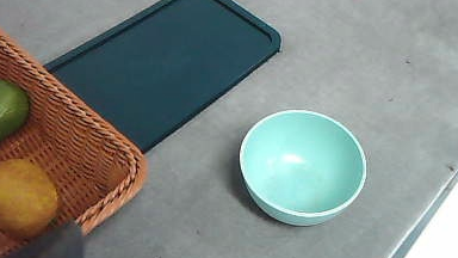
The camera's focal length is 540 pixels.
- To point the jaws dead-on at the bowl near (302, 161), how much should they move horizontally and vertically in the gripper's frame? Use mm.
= right 16; down 185
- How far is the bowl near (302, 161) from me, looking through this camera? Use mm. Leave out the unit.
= 567
